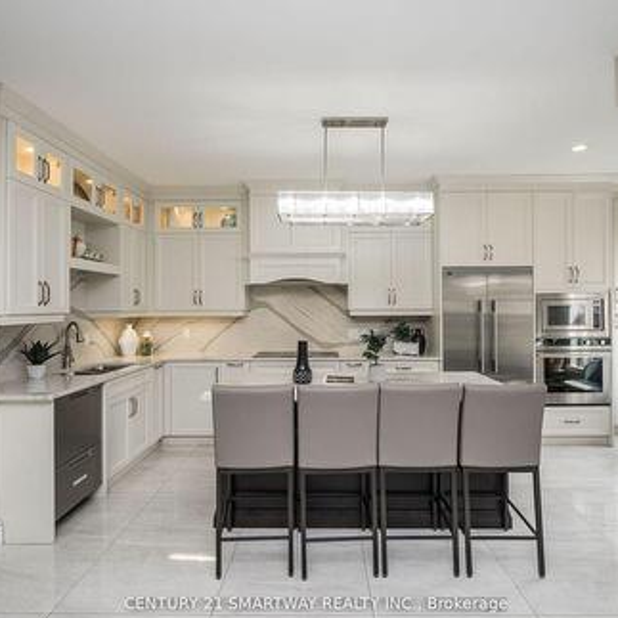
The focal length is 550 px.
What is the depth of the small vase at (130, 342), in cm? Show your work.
Edges: (128, 323), (128, 358)
Real size ≈ 35.7 cm
Size in pixels = 358 − 323 = 35 px
Distance = focal length × real size / size in pixels = 550 × 35.7 / 35 = 561.0 cm
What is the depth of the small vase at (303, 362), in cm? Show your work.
Edges: (302, 339), (302, 384)
Real size ≈ 28.4 cm
Size in pixels = 384 − 339 = 45 px
Distance = focal length × real size / size in pixels = 550 × 28.4 / 45 = 347.1 cm
